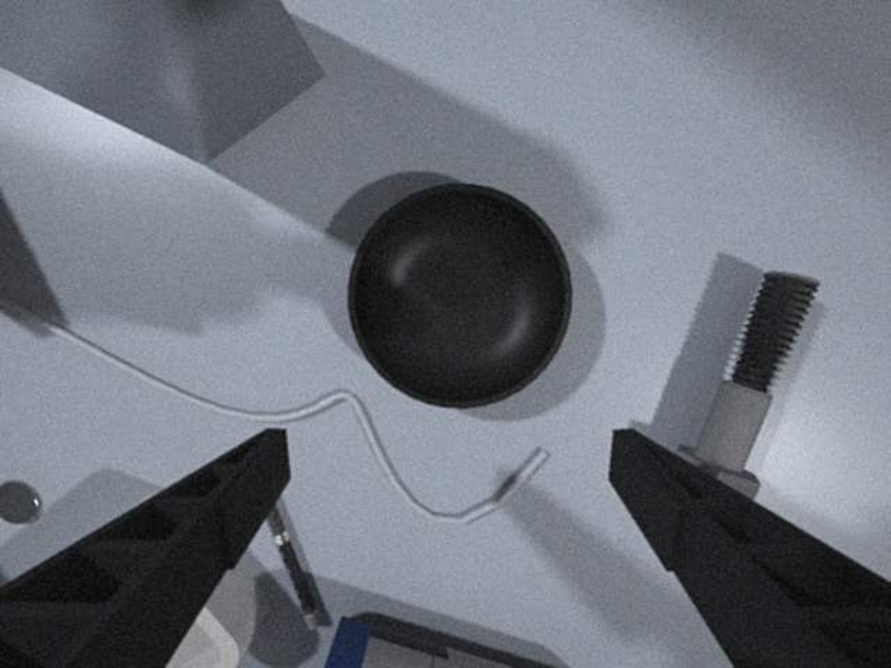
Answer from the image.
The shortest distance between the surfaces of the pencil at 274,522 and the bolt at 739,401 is 0.179 m.
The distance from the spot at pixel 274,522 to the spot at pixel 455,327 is 0.128 m.
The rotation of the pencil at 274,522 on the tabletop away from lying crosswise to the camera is 72°.
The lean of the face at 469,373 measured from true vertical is 49°.
